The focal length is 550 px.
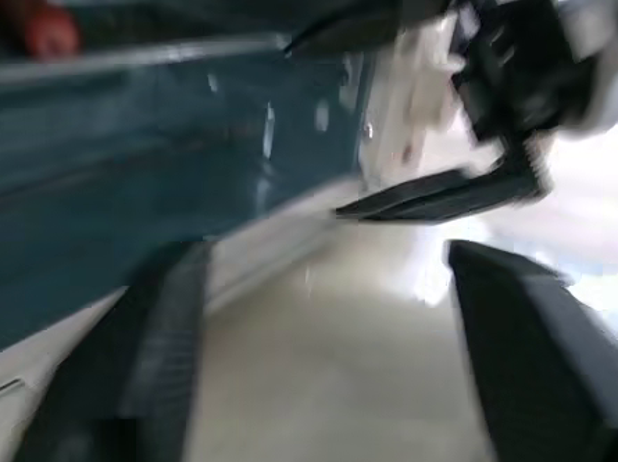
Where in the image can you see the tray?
[57,68]

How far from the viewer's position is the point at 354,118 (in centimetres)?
33.3

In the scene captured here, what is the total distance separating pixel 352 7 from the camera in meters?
0.25

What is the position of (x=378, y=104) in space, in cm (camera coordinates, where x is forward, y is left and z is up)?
(32.7, -4.1, 7.6)

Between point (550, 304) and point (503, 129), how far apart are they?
0.15m

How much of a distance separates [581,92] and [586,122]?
1.2cm

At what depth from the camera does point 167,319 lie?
7.1 centimetres

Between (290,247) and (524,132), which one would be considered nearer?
(524,132)

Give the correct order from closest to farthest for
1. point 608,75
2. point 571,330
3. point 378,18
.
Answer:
point 571,330
point 608,75
point 378,18

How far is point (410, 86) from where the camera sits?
1.045ft

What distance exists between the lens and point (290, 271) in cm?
26.8

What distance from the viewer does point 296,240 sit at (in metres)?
0.28

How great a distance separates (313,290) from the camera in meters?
0.26

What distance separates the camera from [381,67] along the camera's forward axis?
31.3 centimetres

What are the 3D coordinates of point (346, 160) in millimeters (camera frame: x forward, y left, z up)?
(343, -23, 44)

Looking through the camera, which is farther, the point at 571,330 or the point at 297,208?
the point at 297,208
